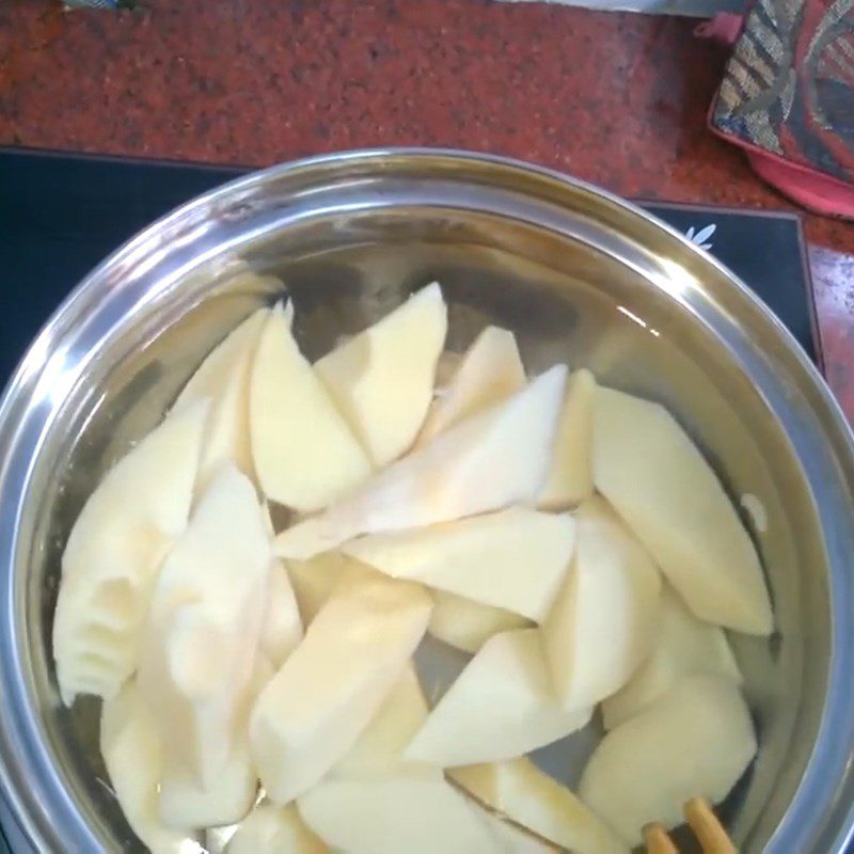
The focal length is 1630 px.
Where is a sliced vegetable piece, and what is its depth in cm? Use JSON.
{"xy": [206, 633], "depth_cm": 46.9}
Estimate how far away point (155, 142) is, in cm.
57.0
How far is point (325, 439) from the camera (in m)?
0.513
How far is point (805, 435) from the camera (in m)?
0.507
